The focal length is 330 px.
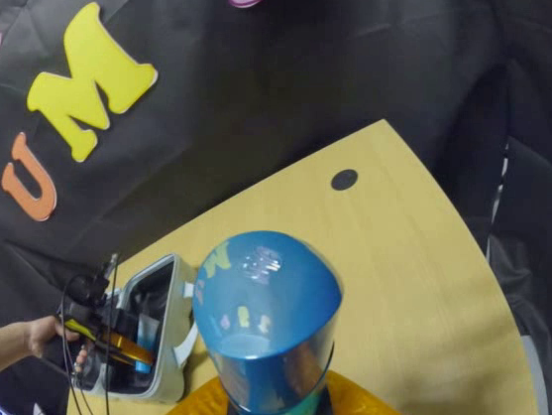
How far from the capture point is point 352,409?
9.0 cm

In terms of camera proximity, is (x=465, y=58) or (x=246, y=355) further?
(x=465, y=58)

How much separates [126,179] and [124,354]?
0.484 metres

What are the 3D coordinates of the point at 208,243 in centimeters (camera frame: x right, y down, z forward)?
(-15.2, 8.9, 72.2)

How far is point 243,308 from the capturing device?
6.2 cm

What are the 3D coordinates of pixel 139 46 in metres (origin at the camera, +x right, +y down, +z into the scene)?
(-0.279, -0.396, 0.565)

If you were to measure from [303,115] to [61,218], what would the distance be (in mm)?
668

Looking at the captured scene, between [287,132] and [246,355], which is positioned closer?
[246,355]

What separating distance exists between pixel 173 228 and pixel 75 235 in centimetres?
28.2

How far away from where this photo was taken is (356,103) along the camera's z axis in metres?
0.712

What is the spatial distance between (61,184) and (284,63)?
1.998 feet

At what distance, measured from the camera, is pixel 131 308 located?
599 mm

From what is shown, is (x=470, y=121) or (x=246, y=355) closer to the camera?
(x=246, y=355)

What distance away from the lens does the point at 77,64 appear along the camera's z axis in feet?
1.825

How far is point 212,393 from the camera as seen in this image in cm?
10.5

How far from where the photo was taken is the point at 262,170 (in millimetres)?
805

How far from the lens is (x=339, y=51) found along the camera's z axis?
62.3 cm

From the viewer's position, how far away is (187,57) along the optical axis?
0.599m

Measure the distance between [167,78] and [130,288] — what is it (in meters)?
0.516

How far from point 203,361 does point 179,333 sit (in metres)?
0.070

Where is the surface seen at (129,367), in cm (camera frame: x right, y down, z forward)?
(-27.8, 32.9, 49.4)
